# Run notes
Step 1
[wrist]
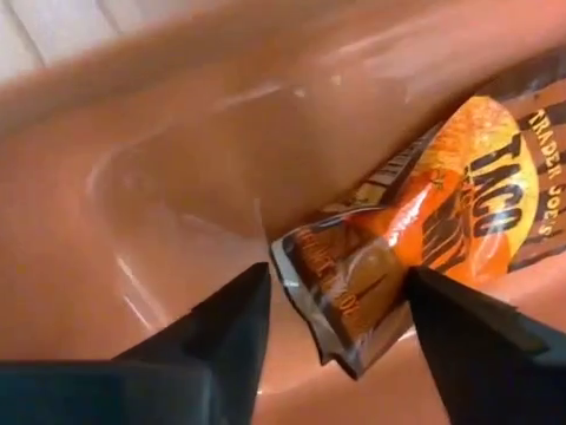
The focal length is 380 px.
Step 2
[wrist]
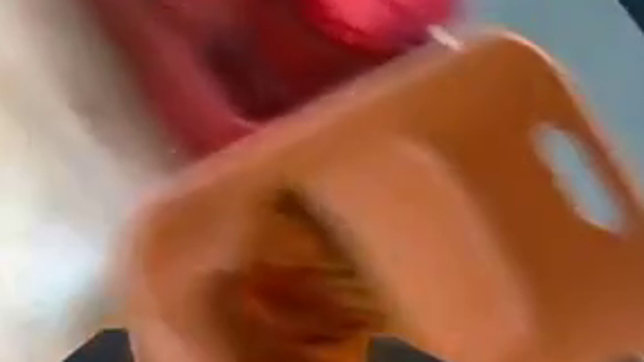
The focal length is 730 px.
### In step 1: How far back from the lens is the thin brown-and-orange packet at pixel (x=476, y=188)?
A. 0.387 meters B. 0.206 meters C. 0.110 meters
C.

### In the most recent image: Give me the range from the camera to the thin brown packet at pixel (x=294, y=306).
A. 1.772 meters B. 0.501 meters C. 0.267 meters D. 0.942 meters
C.

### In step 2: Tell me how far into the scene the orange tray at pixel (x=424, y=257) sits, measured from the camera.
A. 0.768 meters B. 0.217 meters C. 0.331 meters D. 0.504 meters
C.

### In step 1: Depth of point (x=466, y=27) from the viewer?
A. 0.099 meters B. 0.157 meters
A.

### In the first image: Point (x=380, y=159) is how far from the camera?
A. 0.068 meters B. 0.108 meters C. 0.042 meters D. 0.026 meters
B.

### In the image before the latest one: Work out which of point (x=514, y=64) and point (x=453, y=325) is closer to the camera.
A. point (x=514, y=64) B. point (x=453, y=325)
B.

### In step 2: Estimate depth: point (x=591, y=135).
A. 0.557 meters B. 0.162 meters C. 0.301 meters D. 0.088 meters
C.

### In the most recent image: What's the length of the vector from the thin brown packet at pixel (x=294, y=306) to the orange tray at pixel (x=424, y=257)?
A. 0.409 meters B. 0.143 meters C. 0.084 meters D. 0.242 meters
C.

